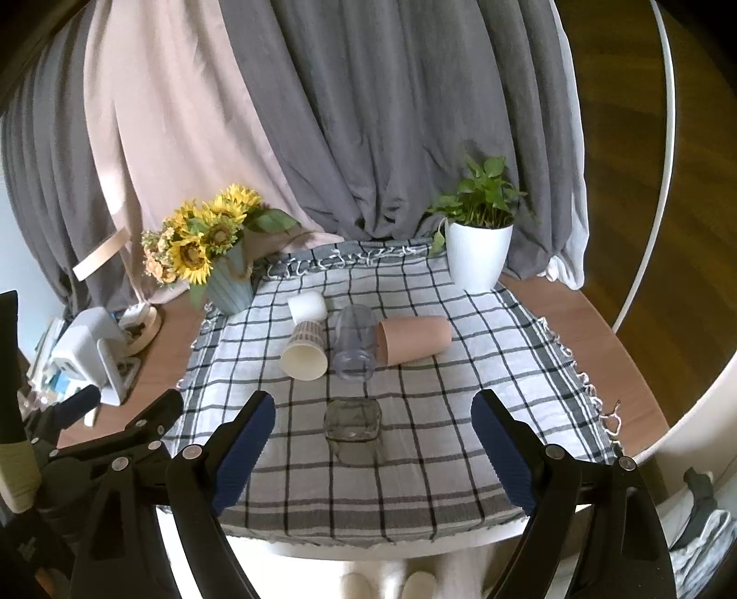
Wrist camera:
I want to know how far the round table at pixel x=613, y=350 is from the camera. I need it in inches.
15.7 inches.
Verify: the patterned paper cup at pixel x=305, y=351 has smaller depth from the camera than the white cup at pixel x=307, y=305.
Yep.
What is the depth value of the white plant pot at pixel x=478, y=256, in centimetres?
50.3 centimetres.
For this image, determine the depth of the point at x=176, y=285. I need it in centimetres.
70.6 centimetres.
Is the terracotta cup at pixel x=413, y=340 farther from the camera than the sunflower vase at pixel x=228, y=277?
Nope.
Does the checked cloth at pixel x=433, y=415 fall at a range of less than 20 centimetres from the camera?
Nope.
